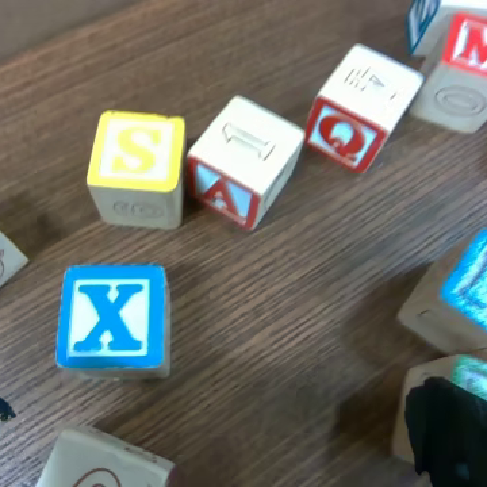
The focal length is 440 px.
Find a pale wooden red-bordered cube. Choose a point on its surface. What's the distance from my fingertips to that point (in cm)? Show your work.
Where the fingertips would meet: pixel (206, 400), depth: about 9.5 cm
Pale wooden red-bordered cube: pixel (369, 88), depth: about 15.8 cm
Forward = object depth - fingertip depth = 15.8 - 9.5 = 6.3 cm
Right of the fingertips: about 5.8 cm
Down from the fingertips: about -9.0 cm
Straight-line distance = sqrt(forward^2 + right^2 + down^2) = sqrt(6.3^2 + 5.8^2 + (-9.0)^2) = 12.4 cm
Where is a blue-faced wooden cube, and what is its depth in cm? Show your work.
Location: (115, 309)
Opposite edges: (60, 321), (169, 321)
Size in pixels = 169 - 60 = 109 px
Actual size: about 3.1 cm
Distance from the camera = focal length * actual size / size in pixels = 440 * 3.1 / 109 = 12.5 cm
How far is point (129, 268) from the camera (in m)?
0.130
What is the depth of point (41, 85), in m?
0.199
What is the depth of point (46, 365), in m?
0.151
